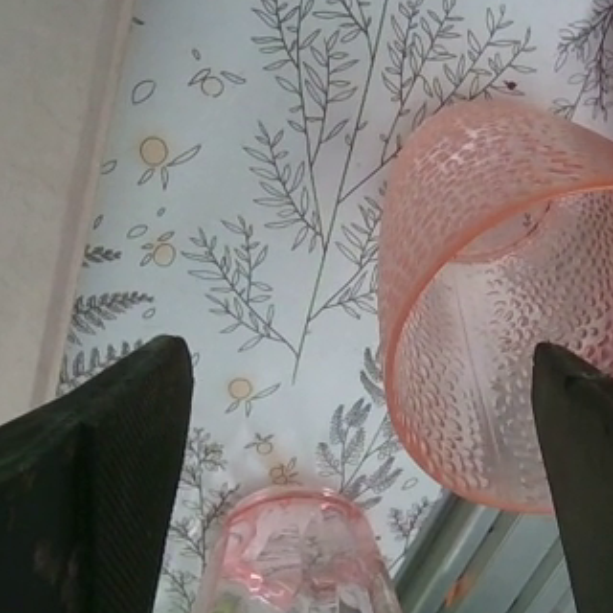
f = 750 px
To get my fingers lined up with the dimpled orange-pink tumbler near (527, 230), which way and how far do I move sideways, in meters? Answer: right: 0.052 meters
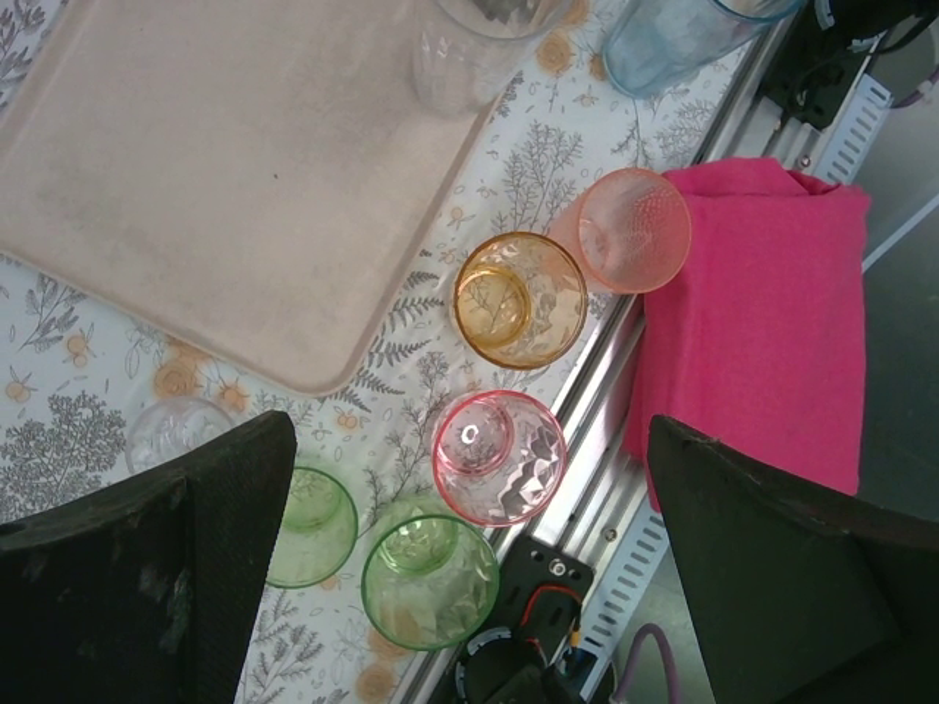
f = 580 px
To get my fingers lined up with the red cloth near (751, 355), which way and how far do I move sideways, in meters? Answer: right: 0.209 meters
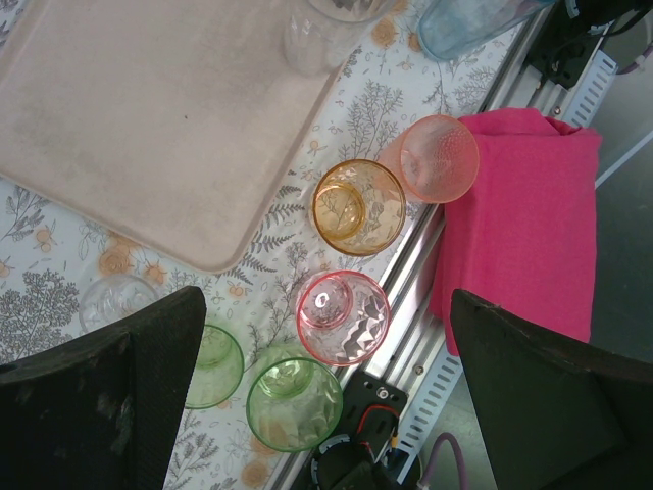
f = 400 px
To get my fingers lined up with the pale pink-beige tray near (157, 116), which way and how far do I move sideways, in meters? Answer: left: 0.165 meters
